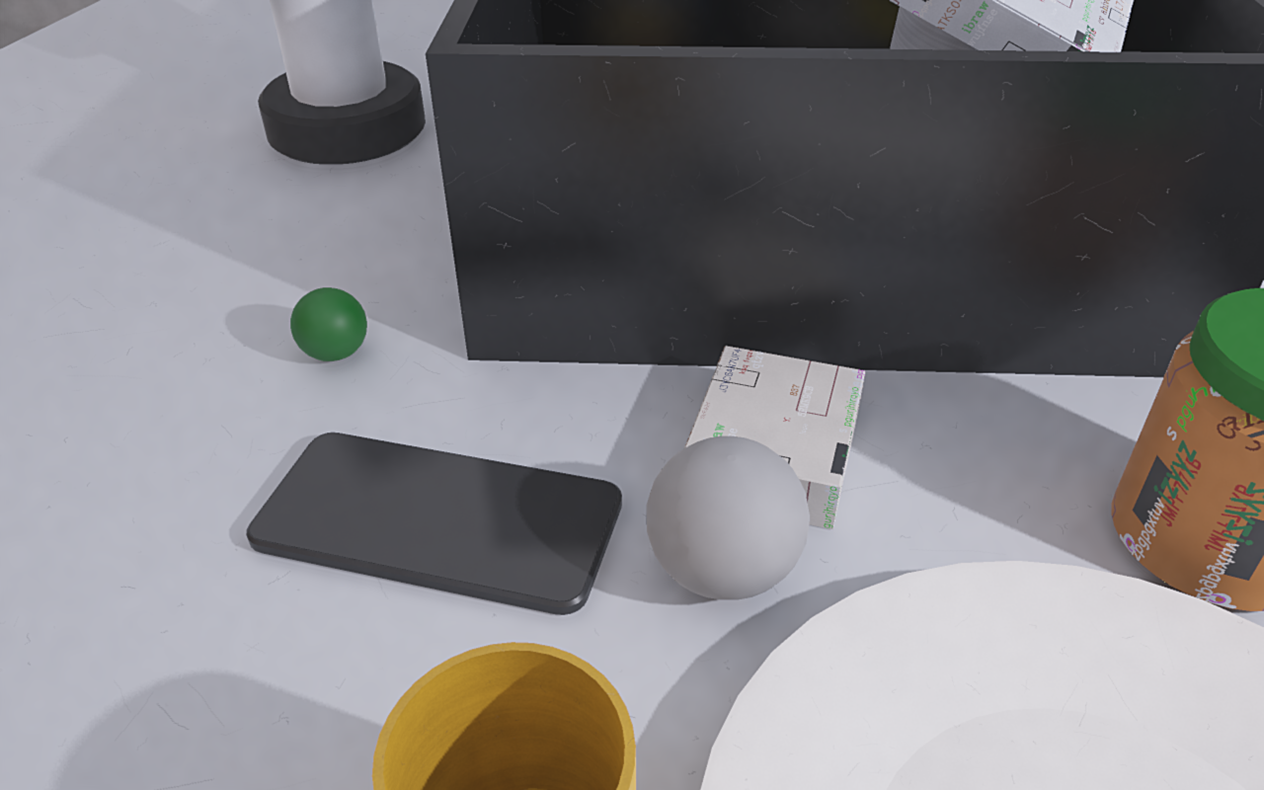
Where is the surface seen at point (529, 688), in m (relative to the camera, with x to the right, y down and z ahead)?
(-0.032, 0.092, 0.317)

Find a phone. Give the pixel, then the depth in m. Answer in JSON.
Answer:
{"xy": [441, 521], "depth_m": 0.448}

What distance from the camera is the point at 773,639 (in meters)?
0.41

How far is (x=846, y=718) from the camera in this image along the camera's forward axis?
1.207 ft

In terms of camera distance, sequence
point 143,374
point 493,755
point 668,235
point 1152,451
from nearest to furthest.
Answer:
point 493,755
point 1152,451
point 668,235
point 143,374

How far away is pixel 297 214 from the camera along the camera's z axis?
67.5cm

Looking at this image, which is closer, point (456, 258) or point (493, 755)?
point (493, 755)

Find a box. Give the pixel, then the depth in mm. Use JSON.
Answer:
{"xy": [787, 417], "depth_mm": 471}

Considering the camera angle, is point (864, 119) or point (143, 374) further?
point (143, 374)

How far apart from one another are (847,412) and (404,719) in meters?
0.26

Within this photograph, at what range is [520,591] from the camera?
41.8cm

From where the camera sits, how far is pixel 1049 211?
47.7 cm

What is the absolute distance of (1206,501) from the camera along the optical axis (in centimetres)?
39.2

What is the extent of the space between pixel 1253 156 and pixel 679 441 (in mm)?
291

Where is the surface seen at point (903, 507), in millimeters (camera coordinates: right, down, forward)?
(125, 52, 465)

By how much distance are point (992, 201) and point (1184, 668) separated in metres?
0.22

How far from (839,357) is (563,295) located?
15.0 centimetres

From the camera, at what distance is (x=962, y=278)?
503mm

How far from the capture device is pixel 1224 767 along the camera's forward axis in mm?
359
